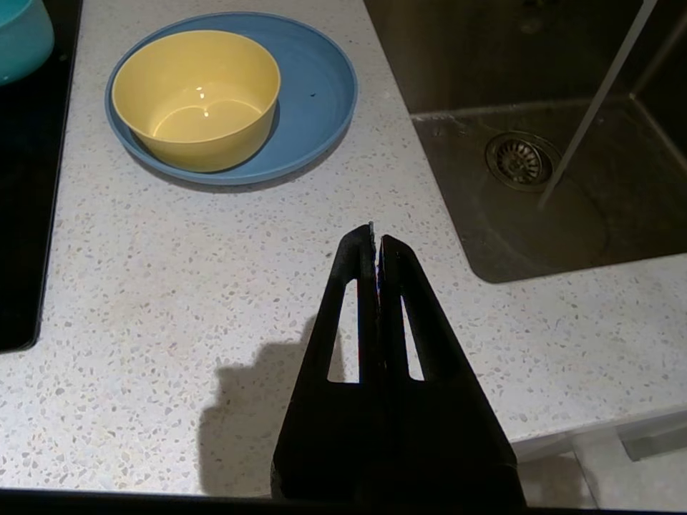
> What's the depth to the spot at pixel column 607, row 109? Roughly is fine. Don't use digits.
Seventy-three centimetres.
> depth of the spot at pixel column 603, row 140
Roughly is fine. Don't use digits.
Seventy centimetres.
> Depth to the spot at pixel column 344, row 22, please. Roughly is fine. Don't use digits.
Forty-five centimetres.
> Estimate the distance between the camera and the spot at pixel column 474, row 106. Roughly is fine. Don't use digits.
Seventy-one centimetres.
